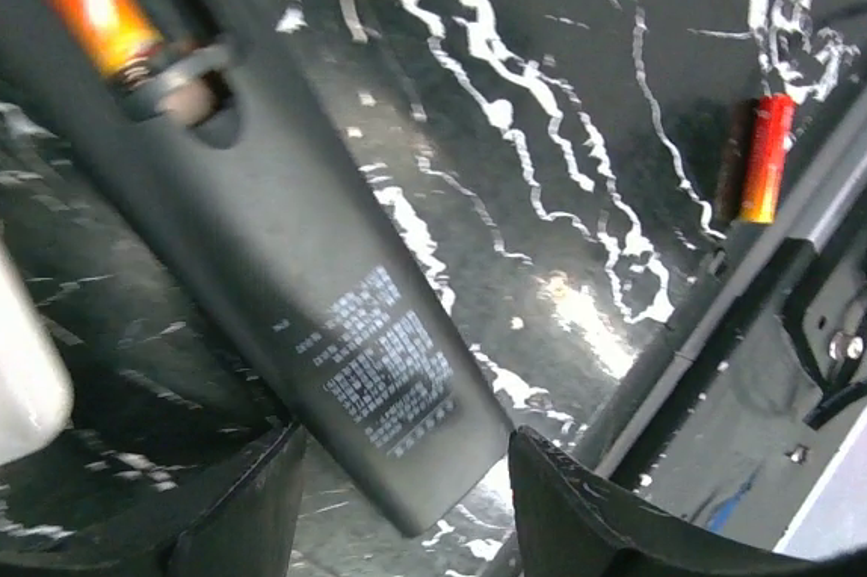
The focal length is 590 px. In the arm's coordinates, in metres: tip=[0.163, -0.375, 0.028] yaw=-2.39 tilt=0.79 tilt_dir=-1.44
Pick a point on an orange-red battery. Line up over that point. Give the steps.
Orange-red battery: pixel (774, 115)
Where the gripper would land: (403, 438)
Offset right in the image ~ 0.151 m
Offset up in the image ~ 0.091 m
Image right, in the arm's axes = (cos(yaw), sin(yaw)) = (cos(-2.39), sin(-2.39)) = (-0.731, -0.683)
Image up, in the arm's axes = (-sin(yaw), cos(yaw)) = (0.683, -0.731)
Move = offset right * image right + offset up * image up = 0.151 * (-0.731, -0.683) + 0.091 * (0.683, -0.731) = (-0.048, -0.170) m
Target = tip + move = (0.163, -0.375) + (-0.048, -0.170) = (0.115, -0.545) m
Distance to move = sqrt((-0.048)**2 + (-0.170)**2) = 0.177 m
Already lined up (within 0.02 m)? 0.177 >= 0.02, so no
